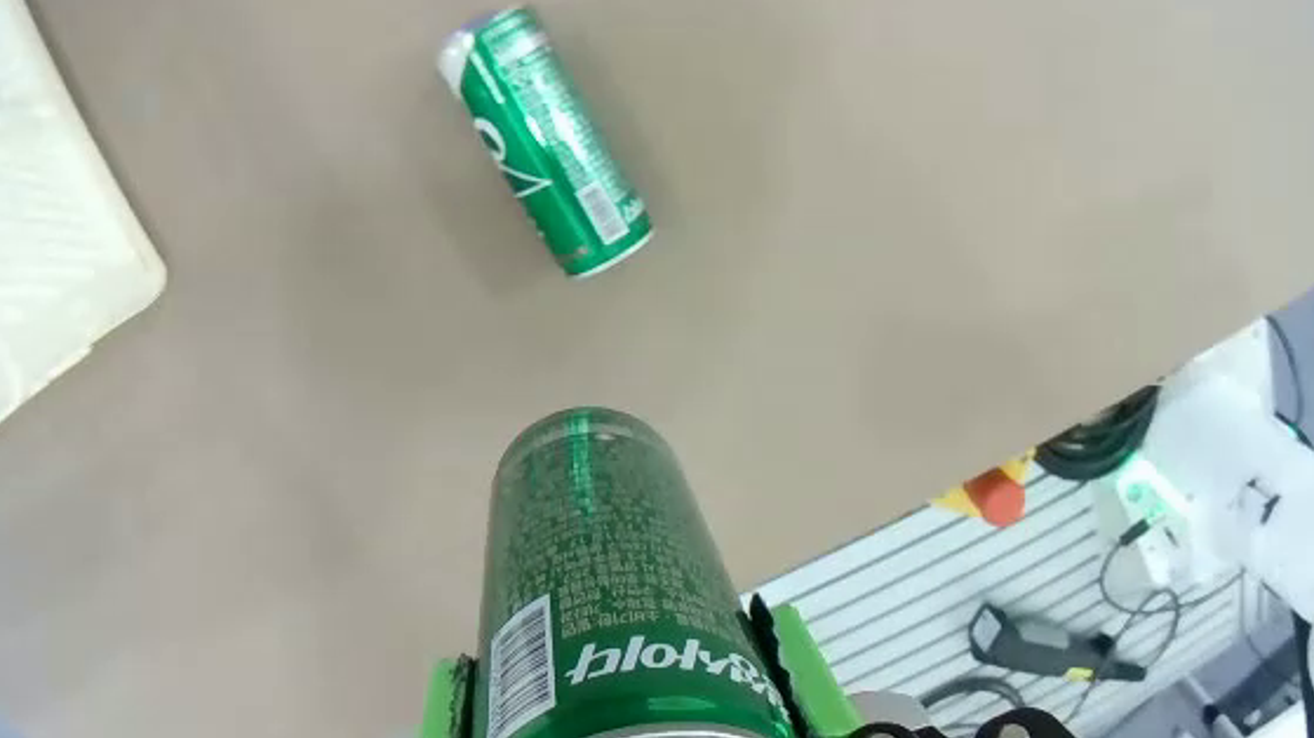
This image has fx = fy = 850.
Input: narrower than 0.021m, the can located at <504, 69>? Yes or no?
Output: no
